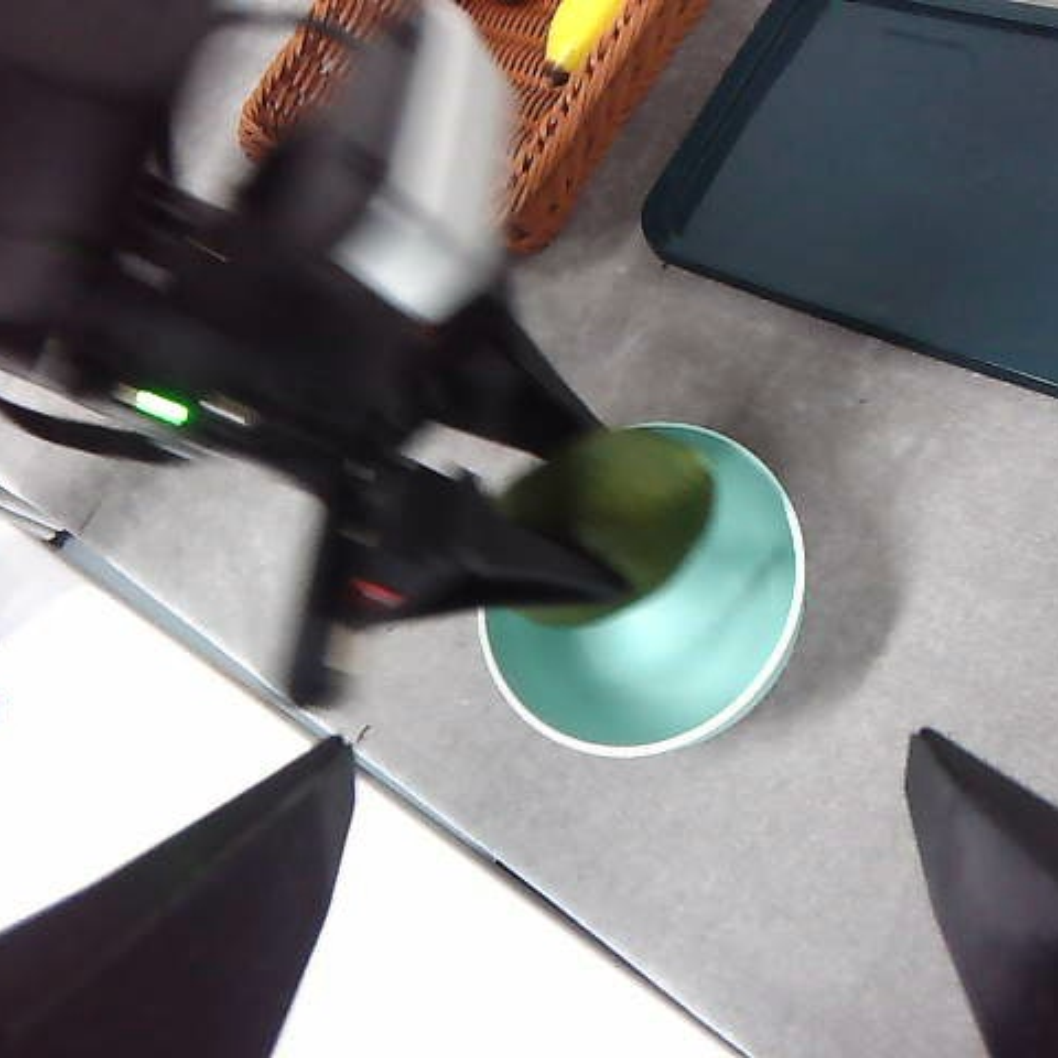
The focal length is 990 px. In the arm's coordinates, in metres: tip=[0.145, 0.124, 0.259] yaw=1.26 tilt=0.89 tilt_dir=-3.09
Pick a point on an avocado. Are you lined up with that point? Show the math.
Avocado: at (618, 505)
Where the gripper would land if lowered vertically: (916, 913)
Error right in the picture ≈ -0.056 m
Error up in the picture ≈ 0.101 m
Picture right, in the arm's axes = (cos(yaw), sin(yaw)) = (cos(1.26), sin(1.26)) = (0.306, 0.952)
Picture up, in the arm's axes = (-sin(yaw), cos(yaw)) = (-0.952, 0.306)
Move = error right * picture right + error up * picture up = -0.056 * (0.306, 0.952) + 0.101 * (-0.952, 0.306) = (-0.113, -0.022) m
Goal = tip + move = (0.145, 0.124) + (-0.113, -0.022) = (0.032, 0.102) m
Distance to move = sqrt((-0.113)^2 + (-0.022)^2) = 0.115 m
Lined up (within 0.02 m)? 0.115 >= 0.02, so no
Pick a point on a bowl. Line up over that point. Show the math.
Bowl: at (724, 640)
Where the gripper would land if lowered vertically: (916, 913)
Error right in the picture ≈ -0.060 m
Error up in the picture ≈ 0.097 m
Picture right, in the arm's axes = (cos(yaw), sin(yaw)) = (cos(1.26), sin(1.26)) = (0.306, 0.952)
Picture up, in the arm's axes = (-sin(yaw), cos(yaw)) = (-0.952, 0.306)
Move = error right * picture right + error up * picture up = -0.060 * (0.306, 0.952) + 0.097 * (-0.952, 0.306) = (-0.111, -0.027) m
Goal = tip + move = (0.145, 0.124) + (-0.111, -0.027) = (0.034, 0.097) m
Distance to move = sqrt((-0.111)^2 + (-0.027)^2) = 0.114 m
Lined up to begin with (within 0.02 m)? 0.114 >= 0.02, so no
